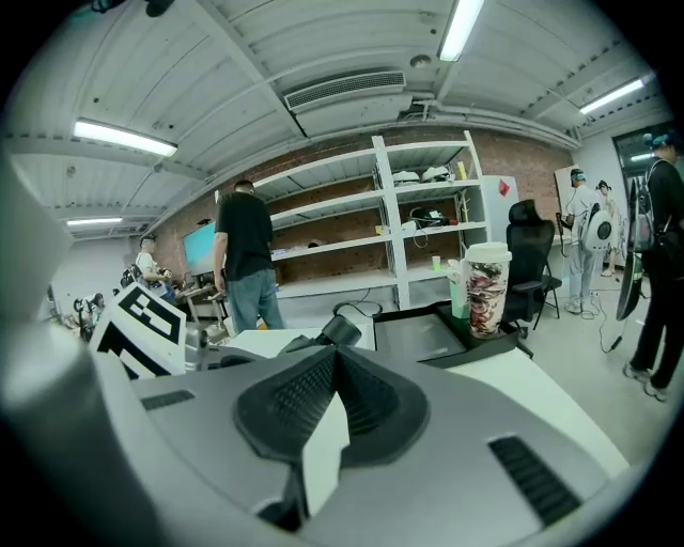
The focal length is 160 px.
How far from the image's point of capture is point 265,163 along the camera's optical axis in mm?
2096

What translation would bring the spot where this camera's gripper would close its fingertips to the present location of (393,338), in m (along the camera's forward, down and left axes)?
(0.279, 0.121, -0.144)

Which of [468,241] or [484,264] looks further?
[468,241]

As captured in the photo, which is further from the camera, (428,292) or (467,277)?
(428,292)

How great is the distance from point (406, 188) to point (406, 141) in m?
1.11

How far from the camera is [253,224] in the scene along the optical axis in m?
1.09

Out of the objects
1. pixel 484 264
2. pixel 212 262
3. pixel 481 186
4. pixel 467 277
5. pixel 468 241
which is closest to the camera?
pixel 484 264

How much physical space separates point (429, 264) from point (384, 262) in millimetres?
568

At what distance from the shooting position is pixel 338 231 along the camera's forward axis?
211.2 cm

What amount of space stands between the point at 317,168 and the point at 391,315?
61.68 inches

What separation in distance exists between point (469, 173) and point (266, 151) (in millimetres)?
2619

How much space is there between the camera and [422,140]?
1702mm

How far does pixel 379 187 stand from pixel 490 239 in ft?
4.43

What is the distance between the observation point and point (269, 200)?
210.9 centimetres

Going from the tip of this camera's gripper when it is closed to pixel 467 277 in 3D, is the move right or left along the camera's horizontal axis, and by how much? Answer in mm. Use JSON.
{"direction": "right", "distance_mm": 280}

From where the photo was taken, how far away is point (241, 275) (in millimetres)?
1010

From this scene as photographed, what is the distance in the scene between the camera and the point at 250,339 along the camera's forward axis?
50.8 cm

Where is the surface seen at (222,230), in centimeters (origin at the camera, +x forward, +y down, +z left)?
(94.3, -27.3, 79.9)

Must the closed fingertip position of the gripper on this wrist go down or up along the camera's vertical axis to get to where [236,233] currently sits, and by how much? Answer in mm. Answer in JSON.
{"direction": "up", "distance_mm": 308}

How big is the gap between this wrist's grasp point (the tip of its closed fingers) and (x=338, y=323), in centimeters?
6.8

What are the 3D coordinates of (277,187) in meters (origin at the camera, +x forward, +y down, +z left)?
(1.741, -0.993, 0.753)

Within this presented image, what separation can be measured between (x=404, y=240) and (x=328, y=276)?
112.6 cm

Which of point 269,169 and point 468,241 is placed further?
point 269,169

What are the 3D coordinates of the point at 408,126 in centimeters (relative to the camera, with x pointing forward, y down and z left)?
(168.7, -198.1, -94.1)

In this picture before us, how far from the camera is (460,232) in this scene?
5.907ft

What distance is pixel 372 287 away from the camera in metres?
2.08

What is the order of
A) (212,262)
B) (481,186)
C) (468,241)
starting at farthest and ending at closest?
(212,262)
(468,241)
(481,186)
